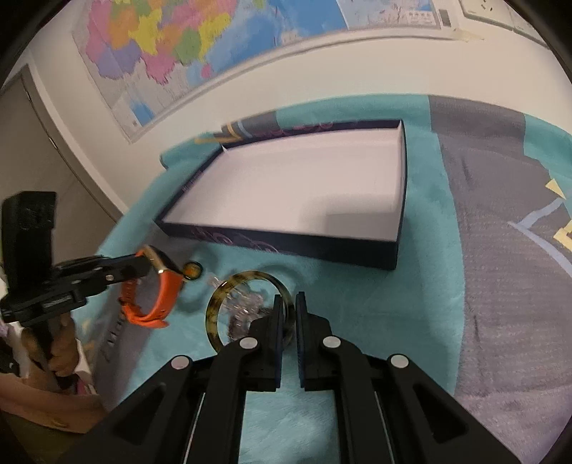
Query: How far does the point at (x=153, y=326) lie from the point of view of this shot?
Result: Roughly 134 mm.
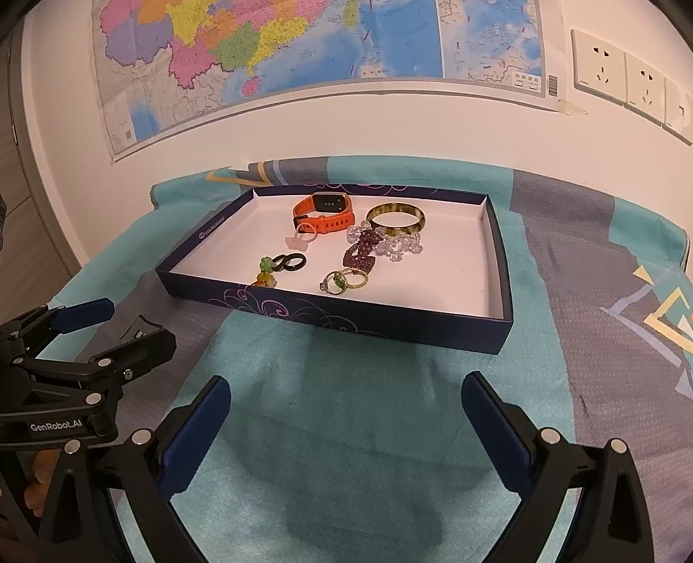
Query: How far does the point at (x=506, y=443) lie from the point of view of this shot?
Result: Roughly 65 mm.
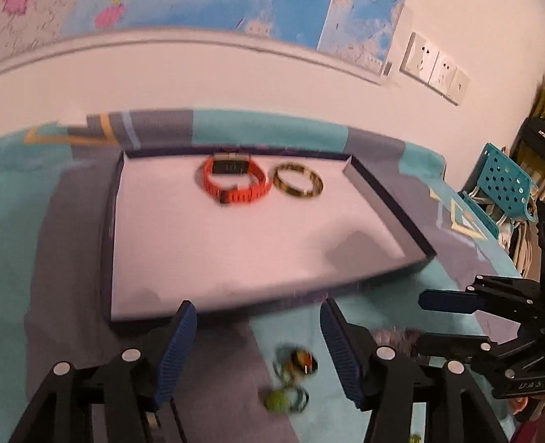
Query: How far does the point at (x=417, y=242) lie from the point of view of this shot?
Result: Roughly 255 mm.
